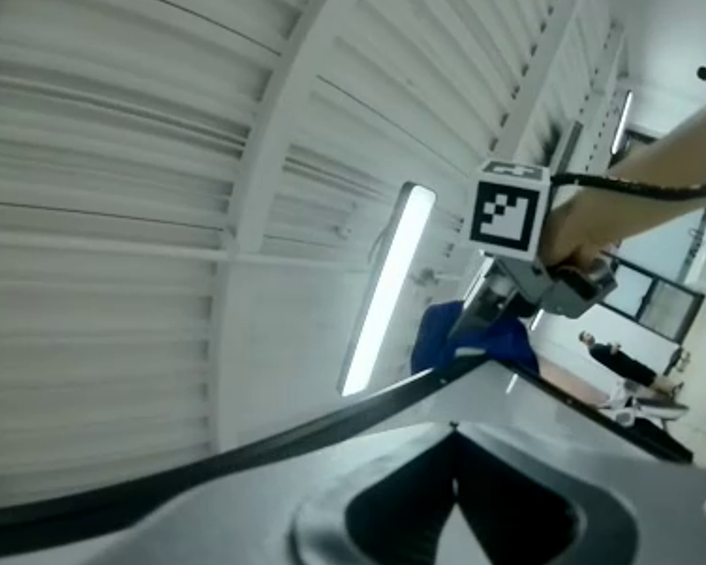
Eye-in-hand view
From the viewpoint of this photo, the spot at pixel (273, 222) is 124 cm away.
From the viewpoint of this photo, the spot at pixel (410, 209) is 111 cm away.
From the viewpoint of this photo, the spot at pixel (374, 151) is 136 cm away.
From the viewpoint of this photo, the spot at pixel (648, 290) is 287 cm away.
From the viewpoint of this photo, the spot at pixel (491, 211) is 20 cm away.
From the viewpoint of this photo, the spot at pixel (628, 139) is 290 cm away.
